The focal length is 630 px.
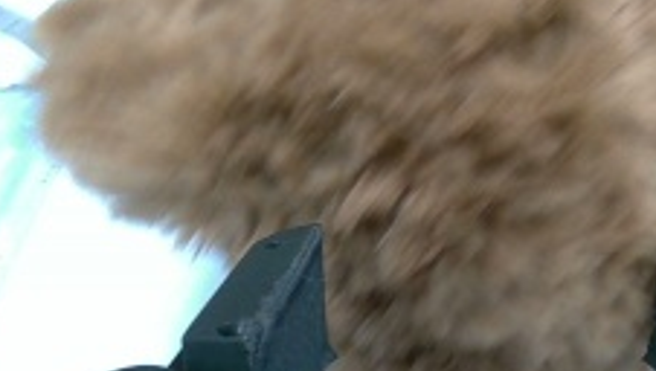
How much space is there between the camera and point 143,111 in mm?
117

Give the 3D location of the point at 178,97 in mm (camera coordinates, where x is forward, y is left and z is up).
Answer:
(114, 25, 15)

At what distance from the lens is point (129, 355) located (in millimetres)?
213

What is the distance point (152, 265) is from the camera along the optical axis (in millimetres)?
232

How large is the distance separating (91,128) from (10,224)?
0.154 meters

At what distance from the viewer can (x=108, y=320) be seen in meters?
0.223

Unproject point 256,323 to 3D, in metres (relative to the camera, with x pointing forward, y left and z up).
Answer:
(0.071, 0.008, -0.015)

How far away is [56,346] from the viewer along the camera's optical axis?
0.221m

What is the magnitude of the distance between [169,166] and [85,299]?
13.3 cm

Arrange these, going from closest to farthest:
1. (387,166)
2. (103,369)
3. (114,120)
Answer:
(387,166) < (114,120) < (103,369)

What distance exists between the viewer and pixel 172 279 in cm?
22.7

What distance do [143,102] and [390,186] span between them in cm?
4.8

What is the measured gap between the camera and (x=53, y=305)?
0.231 metres

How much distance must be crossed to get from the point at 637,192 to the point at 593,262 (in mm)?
13

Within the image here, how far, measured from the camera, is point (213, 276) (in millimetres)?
223

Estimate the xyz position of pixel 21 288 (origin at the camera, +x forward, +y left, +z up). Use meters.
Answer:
(0.238, 0.105, -0.037)

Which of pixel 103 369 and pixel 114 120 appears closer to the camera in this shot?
pixel 114 120

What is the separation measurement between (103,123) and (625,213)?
0.300 ft

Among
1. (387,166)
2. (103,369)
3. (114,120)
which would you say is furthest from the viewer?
(103,369)

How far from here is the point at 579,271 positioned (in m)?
0.087

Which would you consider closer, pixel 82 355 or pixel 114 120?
pixel 114 120
